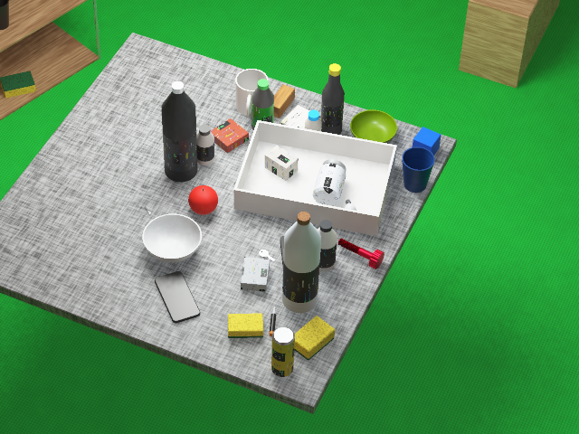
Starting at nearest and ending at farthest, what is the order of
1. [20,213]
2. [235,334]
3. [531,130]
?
[235,334], [20,213], [531,130]

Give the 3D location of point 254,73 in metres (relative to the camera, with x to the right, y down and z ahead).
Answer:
(-0.096, -0.394, 4.261)

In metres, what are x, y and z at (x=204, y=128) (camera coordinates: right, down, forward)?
(-0.225, -0.232, 4.069)

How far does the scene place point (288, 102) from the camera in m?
4.279

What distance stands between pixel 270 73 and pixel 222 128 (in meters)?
1.181

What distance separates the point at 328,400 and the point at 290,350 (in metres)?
0.864

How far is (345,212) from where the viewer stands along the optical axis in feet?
12.968

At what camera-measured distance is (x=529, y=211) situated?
4.949 metres

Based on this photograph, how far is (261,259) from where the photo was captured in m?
3.892

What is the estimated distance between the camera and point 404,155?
13.305 ft

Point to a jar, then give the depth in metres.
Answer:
(329, 183), 4.007 metres

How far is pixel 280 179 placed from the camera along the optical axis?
4109 mm

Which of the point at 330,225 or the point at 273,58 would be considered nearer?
the point at 330,225

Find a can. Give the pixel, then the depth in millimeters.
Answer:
(282, 352), 3610 millimeters

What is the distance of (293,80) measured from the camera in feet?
17.461

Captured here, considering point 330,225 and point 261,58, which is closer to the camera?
point 330,225

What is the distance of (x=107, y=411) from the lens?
440.1cm

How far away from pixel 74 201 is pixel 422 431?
3.906 feet

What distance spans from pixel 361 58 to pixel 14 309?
1.561 meters
